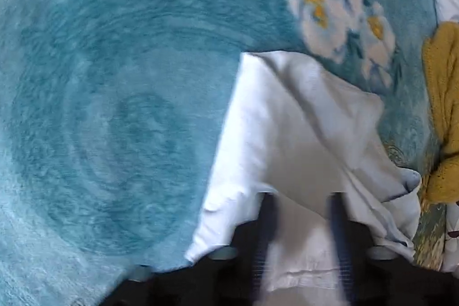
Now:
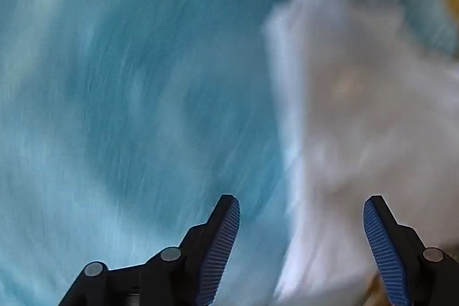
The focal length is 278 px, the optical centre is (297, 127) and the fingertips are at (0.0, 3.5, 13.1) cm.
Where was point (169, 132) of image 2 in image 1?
[91, 133]
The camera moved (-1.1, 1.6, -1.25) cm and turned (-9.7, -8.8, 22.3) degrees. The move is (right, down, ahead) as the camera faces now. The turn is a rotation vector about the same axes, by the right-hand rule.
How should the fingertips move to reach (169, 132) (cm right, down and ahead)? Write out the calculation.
In image 1: (91, 133)
Lens distortion: too large to triangulate
Depth by eye ~ 13.6 cm
Right of the camera ~ -6.8 cm
Down from the camera ~ 0.3 cm
Offset = (right, down, depth) - fingertips = (-6.8, 0.3, 13.6) - (0.0, 3.5, 13.1) = (-6.8, -3.2, 0.5) cm
Between the fingers? no
